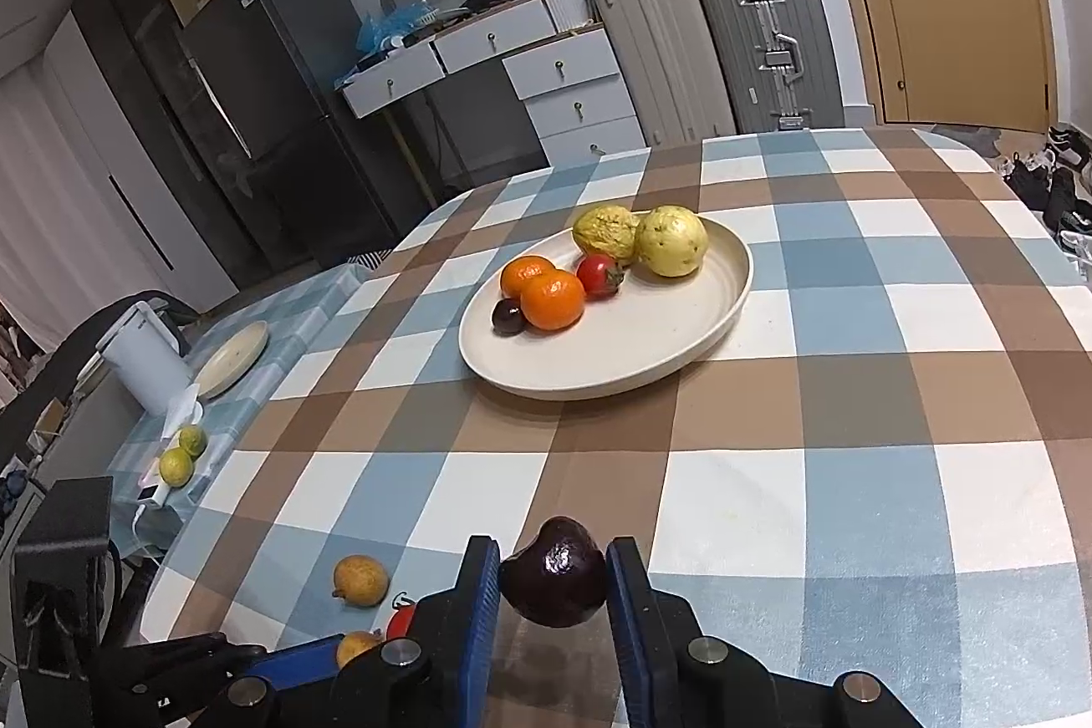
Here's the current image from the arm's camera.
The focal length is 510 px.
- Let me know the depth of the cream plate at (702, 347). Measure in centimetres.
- 25.4 cm
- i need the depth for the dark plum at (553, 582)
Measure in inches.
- 4.5 in
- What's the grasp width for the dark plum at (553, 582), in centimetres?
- 2.6 cm
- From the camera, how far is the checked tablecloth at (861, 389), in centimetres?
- 22.4 cm
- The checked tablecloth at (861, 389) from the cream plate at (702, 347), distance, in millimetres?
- 87 mm
